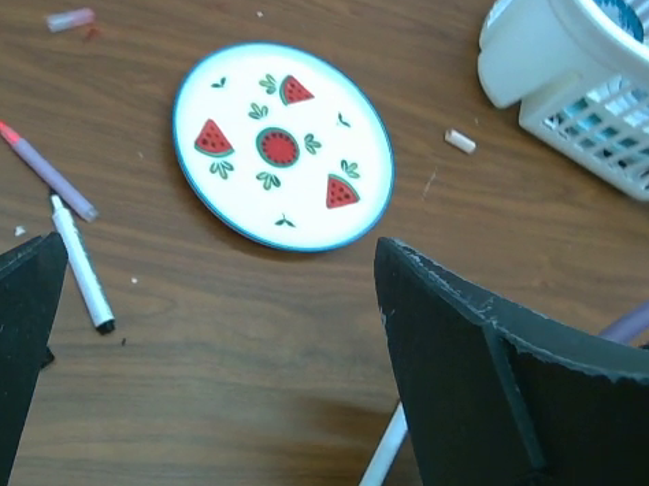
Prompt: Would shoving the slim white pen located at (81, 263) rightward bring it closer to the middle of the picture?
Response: yes

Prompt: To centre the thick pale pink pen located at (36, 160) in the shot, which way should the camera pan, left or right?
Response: left

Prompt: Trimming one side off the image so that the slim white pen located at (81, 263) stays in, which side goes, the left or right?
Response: right

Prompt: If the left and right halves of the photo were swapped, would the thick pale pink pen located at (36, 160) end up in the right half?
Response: yes

